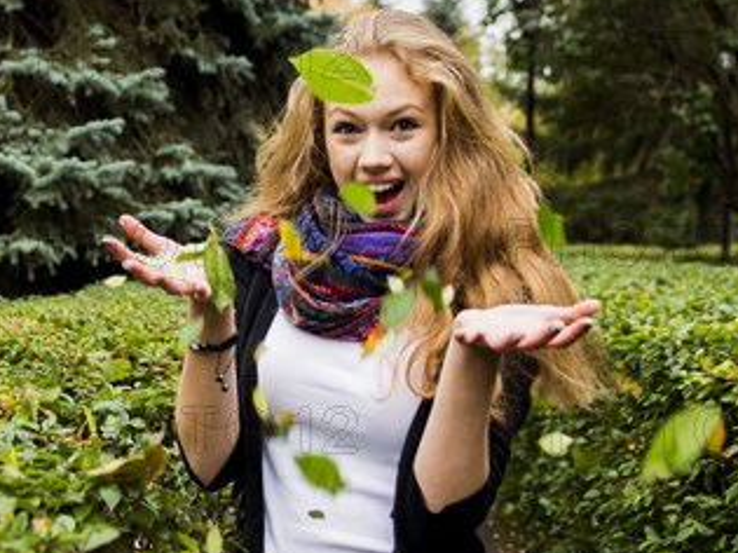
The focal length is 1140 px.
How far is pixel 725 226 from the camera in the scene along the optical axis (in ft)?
77.9

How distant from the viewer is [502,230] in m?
2.11

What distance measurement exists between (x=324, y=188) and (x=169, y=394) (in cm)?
80

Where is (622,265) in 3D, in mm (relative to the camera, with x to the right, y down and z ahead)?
(2498, -100, 11567)

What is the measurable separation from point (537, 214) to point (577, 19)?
15.4m

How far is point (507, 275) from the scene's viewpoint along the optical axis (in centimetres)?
206

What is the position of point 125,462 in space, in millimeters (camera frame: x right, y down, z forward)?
(-405, 310, 1859)

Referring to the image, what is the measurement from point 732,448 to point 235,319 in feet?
5.27

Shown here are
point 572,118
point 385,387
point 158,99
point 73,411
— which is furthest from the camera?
point 572,118

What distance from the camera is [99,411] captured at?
2555 mm

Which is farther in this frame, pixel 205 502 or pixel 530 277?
pixel 205 502

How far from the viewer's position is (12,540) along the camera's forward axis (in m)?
1.53

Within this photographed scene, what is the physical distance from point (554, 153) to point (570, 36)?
18.8 m

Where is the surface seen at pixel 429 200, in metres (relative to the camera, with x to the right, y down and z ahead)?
(0.11, -0.14, 2.08)

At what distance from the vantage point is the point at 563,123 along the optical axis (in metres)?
26.0

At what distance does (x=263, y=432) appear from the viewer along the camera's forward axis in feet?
6.73

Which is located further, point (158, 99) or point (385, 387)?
point (158, 99)

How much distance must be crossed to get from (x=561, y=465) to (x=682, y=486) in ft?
7.66

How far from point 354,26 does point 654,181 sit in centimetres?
3420

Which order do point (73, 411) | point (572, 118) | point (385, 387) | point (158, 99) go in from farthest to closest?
point (572, 118)
point (158, 99)
point (73, 411)
point (385, 387)

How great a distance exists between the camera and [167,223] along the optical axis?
9.73 m

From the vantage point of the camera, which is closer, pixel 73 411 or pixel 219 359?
pixel 219 359

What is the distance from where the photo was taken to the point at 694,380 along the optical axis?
353 centimetres
